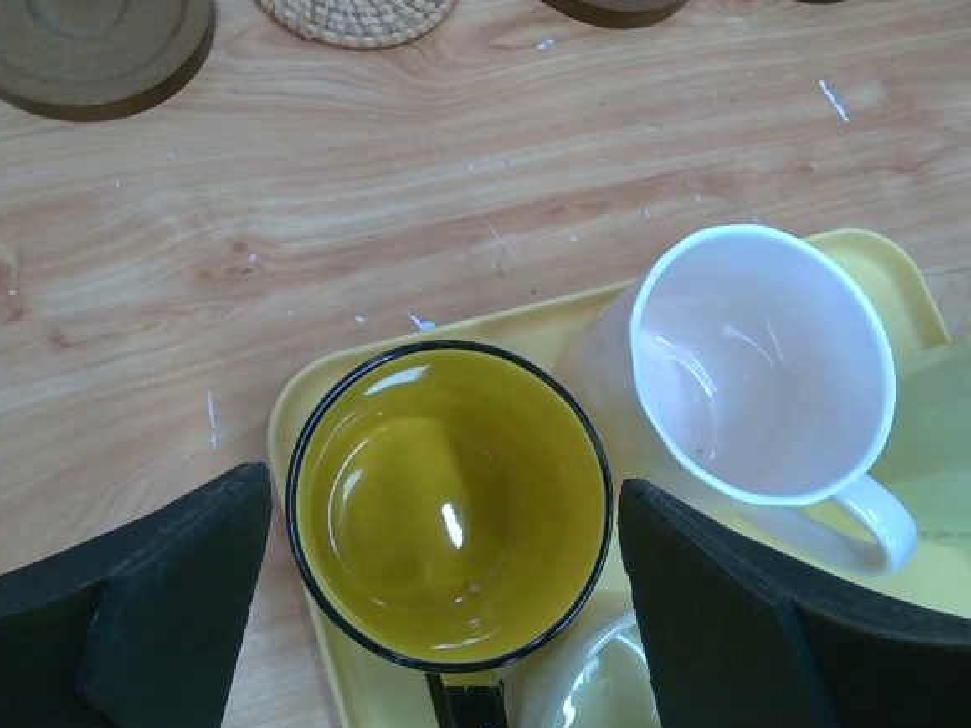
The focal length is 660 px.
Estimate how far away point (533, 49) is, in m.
0.31
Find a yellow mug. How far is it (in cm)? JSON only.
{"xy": [452, 501], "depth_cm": 24.8}
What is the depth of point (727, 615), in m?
0.09
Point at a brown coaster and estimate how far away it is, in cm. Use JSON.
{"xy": [64, 59], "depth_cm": 26.6}
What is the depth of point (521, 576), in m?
0.22
